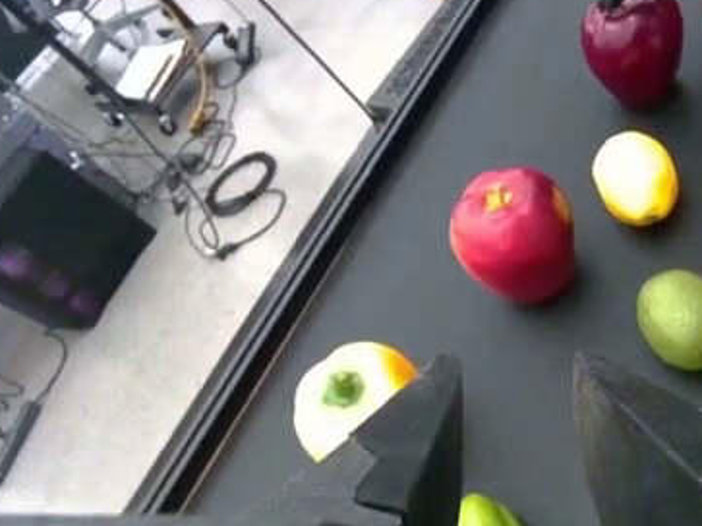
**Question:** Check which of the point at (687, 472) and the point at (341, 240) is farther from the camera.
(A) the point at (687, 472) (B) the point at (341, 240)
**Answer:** (B)

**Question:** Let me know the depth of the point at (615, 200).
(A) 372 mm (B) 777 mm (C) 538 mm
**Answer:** (A)

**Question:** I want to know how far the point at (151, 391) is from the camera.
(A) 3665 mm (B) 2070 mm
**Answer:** (B)

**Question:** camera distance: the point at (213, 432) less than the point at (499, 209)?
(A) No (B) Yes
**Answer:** (A)

